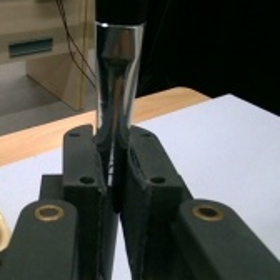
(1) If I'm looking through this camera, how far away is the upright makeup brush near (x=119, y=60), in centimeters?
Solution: approx. 8.5 cm
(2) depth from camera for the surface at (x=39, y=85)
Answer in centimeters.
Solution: approx. 207.1 cm
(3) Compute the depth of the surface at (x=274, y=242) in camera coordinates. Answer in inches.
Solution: approx. 15.3 in
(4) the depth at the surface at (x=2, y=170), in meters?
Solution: approx. 0.415 m
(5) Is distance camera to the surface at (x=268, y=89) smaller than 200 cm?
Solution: yes
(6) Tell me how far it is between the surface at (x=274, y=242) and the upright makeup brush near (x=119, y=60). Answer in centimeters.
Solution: approx. 35.3 cm
